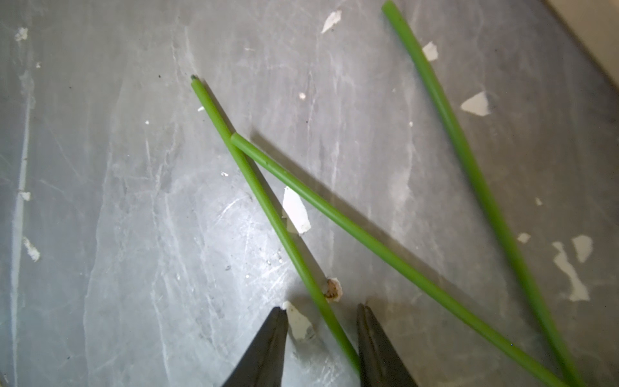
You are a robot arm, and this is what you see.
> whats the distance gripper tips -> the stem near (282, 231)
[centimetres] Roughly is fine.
4 centimetres, roughly.
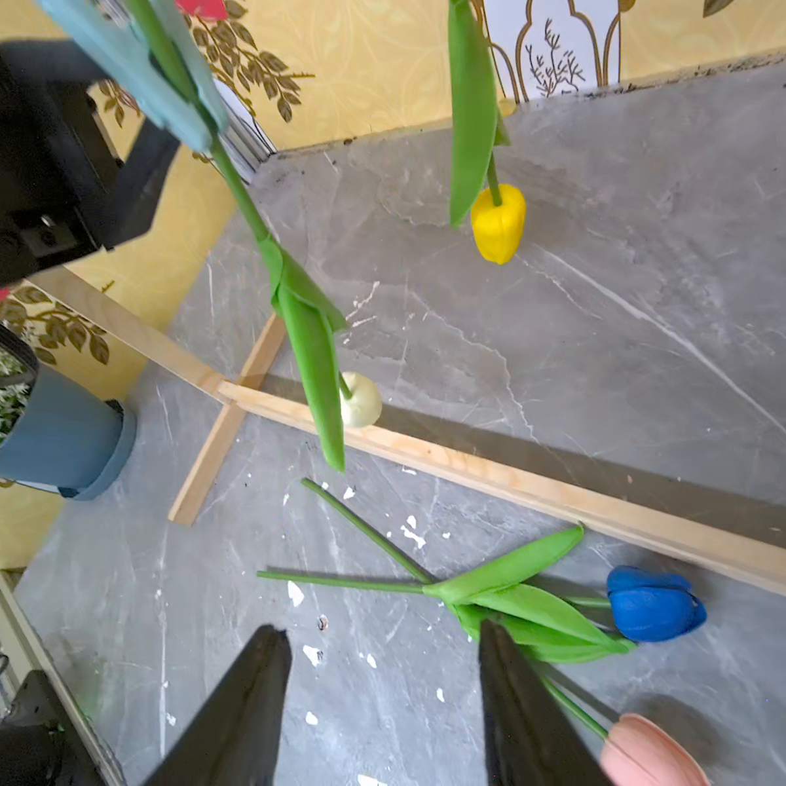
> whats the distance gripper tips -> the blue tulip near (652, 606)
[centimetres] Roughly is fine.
20 centimetres, roughly.
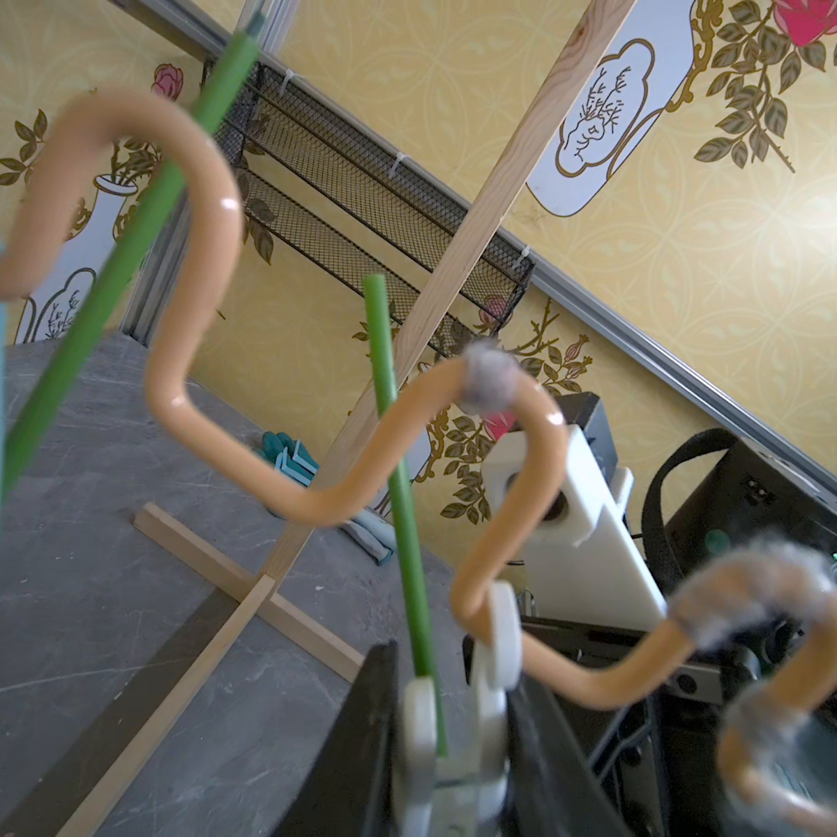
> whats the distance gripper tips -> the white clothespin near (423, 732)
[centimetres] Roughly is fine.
2 centimetres, roughly.
